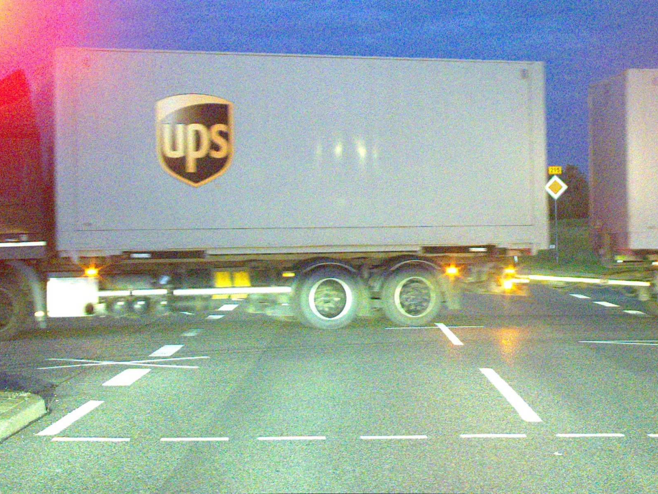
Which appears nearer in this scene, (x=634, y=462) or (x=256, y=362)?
(x=634, y=462)

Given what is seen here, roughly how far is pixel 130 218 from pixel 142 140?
1080 mm

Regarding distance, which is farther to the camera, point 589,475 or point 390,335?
point 390,335

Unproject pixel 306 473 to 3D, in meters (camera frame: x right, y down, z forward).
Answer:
(-0.14, 1.38, 8.65)

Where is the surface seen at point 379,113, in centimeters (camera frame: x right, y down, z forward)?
(73, -194, 2056)

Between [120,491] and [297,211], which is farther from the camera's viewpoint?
[297,211]

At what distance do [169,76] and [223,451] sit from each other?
10986mm

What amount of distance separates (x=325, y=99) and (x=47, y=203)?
13.9ft

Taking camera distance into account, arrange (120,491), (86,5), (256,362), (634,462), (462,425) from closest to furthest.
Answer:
1. (120,491)
2. (634,462)
3. (462,425)
4. (256,362)
5. (86,5)

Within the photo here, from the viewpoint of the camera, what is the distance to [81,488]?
26.8 ft

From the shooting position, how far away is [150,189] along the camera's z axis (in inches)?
770

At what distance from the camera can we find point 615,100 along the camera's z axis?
78.3 feet

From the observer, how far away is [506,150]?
2116 centimetres

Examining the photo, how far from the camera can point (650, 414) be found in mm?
11318

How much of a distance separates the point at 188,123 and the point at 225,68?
94 centimetres

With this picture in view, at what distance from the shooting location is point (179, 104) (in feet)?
64.6

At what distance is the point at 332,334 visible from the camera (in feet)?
64.6

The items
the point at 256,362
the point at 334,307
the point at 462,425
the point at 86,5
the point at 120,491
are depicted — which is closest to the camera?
the point at 120,491

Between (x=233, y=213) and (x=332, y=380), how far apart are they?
255 inches

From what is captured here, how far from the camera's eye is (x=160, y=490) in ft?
26.5

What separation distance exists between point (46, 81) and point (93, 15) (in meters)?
1.12

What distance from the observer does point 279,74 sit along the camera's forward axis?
66.1 feet

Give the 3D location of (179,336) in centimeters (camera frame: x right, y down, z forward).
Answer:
(-202, 121, 1908)
